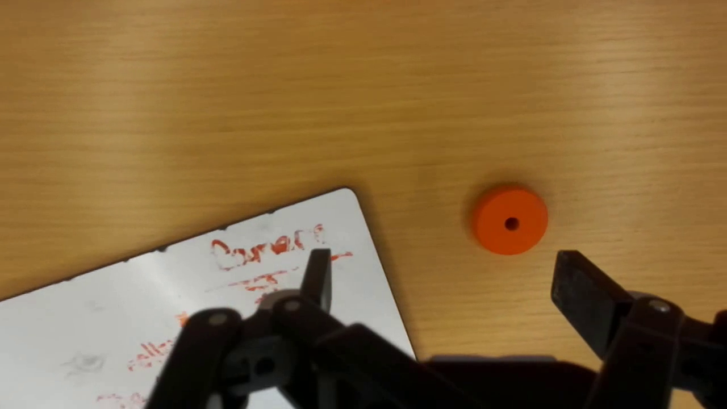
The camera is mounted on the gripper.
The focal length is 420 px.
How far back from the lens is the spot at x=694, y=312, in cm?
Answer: 23.7 centimeters
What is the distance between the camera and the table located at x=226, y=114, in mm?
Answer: 203 millimeters
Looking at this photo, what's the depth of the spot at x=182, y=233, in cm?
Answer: 22.3 centimeters
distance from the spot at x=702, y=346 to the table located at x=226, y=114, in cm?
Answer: 20.0 centimeters
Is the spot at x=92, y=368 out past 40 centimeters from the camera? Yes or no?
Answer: no
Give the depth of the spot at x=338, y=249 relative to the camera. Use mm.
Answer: 222 millimeters
